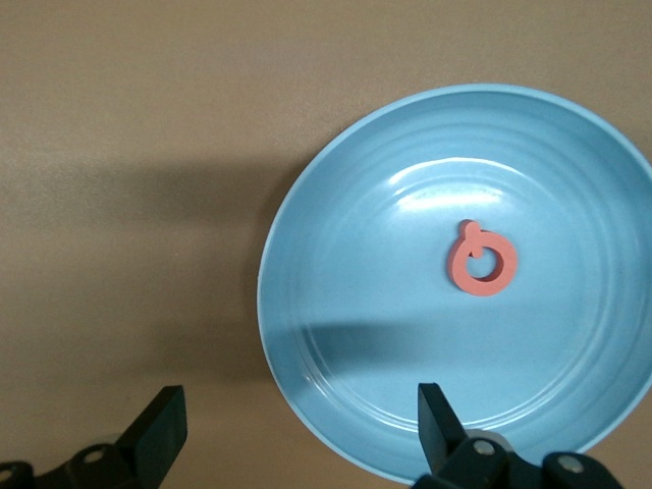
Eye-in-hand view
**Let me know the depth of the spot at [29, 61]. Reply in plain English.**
The distance between the camera and the spot at [29, 61] comes out to 18.8 cm.

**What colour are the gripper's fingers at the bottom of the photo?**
Black

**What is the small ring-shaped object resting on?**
The small ring-shaped object is resting on the plate.

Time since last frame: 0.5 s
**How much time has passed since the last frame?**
0.5 s have passed since the last frame.

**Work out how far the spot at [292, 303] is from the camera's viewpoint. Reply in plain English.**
Seen from the camera, the spot at [292, 303] lies at a depth of 19.7 cm.

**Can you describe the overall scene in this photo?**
A round, shiny blue plate sits on a plain tan surface, with a small pinkish-red ring-shaped object on it. Two black gripper fingers reach in from the bottom edge, and shadows fall across the surface to the left of the plate.

